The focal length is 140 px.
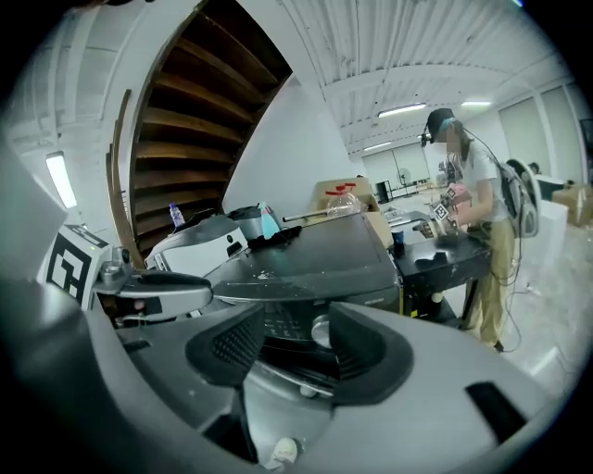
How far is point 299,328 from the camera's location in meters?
0.210

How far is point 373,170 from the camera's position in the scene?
508.4cm

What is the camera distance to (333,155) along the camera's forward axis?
145.4cm

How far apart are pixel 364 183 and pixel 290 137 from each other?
0.985 meters

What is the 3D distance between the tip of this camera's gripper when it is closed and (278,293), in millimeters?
133

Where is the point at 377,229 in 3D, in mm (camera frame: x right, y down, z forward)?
(462, -24, 724)

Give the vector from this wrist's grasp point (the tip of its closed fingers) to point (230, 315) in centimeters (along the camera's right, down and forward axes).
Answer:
(-2.9, -0.8, -4.0)

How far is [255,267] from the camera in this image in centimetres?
39.3

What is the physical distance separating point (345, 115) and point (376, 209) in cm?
298.4

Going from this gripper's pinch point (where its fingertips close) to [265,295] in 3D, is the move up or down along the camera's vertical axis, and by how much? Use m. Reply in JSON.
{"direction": "down", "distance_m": 0.057}

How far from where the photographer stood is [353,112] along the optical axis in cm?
241.0

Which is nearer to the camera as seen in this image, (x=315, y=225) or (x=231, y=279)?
(x=231, y=279)

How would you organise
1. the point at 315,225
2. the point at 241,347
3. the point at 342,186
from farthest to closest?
the point at 342,186 → the point at 315,225 → the point at 241,347

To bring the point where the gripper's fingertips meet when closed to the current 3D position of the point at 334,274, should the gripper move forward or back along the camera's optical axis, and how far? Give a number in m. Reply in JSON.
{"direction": "forward", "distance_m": 0.119}

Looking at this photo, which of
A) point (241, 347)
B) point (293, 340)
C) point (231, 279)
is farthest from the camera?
point (231, 279)

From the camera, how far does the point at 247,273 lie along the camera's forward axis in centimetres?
35.7

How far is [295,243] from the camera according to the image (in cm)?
49.6

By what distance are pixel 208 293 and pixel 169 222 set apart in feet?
5.633

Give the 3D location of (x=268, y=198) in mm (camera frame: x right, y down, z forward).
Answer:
(-347, -443, 1734)

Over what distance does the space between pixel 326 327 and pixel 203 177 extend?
1.823 m

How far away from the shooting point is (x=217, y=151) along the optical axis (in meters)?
1.361

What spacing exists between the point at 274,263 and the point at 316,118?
172.9 cm

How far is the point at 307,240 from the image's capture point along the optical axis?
0.483m

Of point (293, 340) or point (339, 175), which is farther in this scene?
point (339, 175)

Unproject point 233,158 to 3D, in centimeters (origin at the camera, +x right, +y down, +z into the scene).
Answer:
(-80.6, -96.4, 159.6)

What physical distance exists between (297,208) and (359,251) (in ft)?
4.823

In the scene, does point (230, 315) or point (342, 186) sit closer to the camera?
point (230, 315)
